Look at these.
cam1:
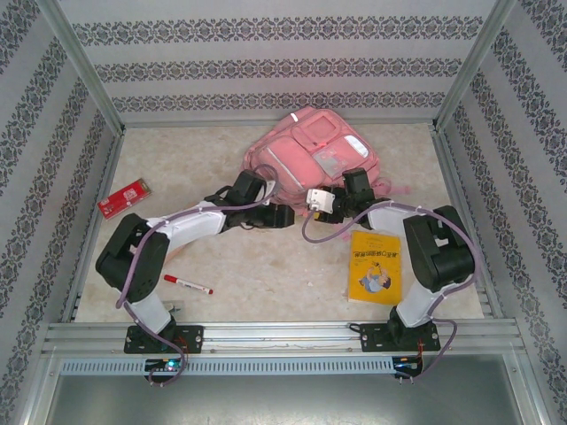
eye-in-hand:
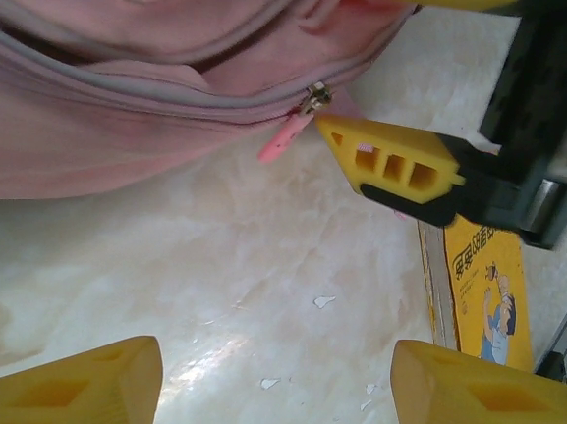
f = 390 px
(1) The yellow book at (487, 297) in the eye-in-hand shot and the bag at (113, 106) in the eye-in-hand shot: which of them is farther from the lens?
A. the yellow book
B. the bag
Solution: A
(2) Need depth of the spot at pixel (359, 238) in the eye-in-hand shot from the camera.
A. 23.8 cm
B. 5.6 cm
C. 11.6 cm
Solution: A
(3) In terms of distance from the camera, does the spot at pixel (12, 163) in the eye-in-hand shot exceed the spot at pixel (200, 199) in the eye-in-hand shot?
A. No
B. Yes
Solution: A
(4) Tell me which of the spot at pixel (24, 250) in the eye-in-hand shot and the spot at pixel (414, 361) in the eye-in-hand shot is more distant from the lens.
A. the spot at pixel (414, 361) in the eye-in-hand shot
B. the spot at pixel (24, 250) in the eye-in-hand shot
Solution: B
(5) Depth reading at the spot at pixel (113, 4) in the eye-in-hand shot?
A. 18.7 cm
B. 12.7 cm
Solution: B
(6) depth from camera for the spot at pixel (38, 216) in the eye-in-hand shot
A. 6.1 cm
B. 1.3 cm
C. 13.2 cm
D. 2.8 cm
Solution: C
